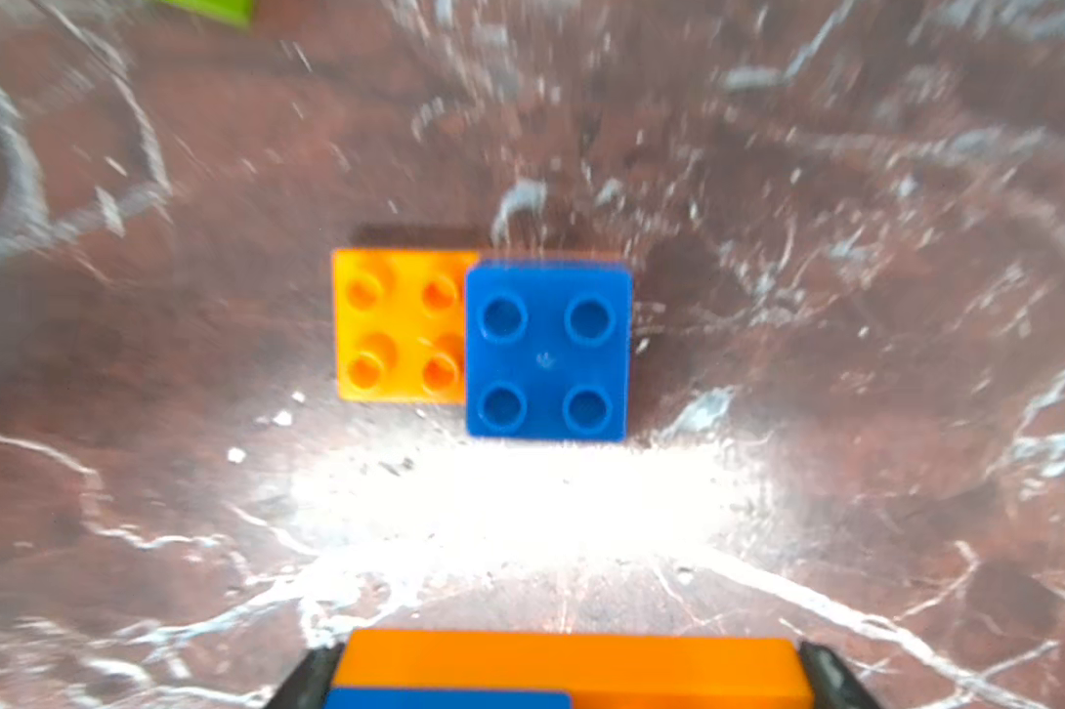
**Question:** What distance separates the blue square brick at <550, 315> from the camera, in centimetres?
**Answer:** Around 12.7 cm.

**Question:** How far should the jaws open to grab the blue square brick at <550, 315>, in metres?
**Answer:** Around 0.032 m.

